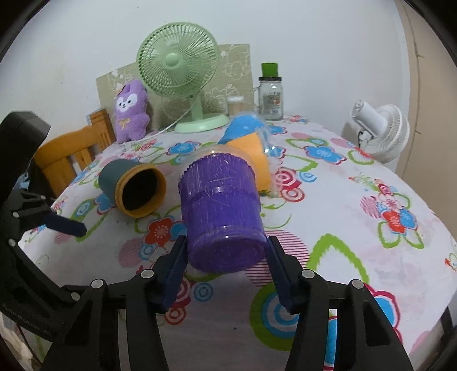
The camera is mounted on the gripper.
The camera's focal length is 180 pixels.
In reality, the purple cup at x=221, y=211 is 5.4 cm wide.
Measured from the camera, the closer of the green fan at x=180, y=74 and the purple cup at x=221, y=211 is the purple cup.
Relative to the camera, the purple plush at x=131, y=109 sits at a depth of 46.8 cm.
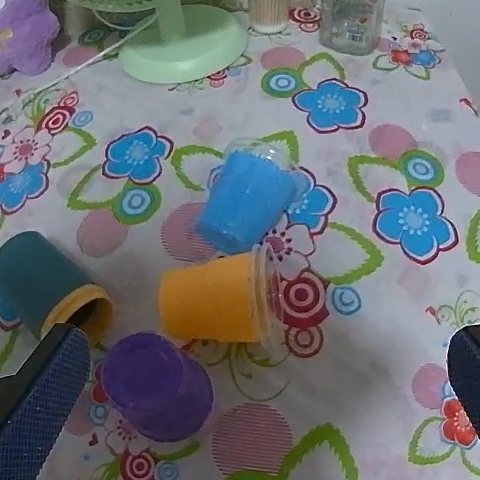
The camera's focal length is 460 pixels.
In reality, the orange cup at x=211, y=296 is 5.8 cm wide.
Measured from the camera, the closer of the orange cup at x=211, y=296 and the purple cup at x=156, y=385 is the purple cup.
Relative to the camera, the blue cup at x=245, y=196 sits at a depth of 36.5 cm.
